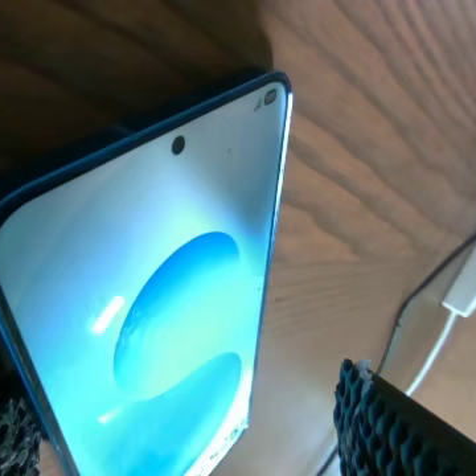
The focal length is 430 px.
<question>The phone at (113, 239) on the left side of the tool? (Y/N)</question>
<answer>Y</answer>
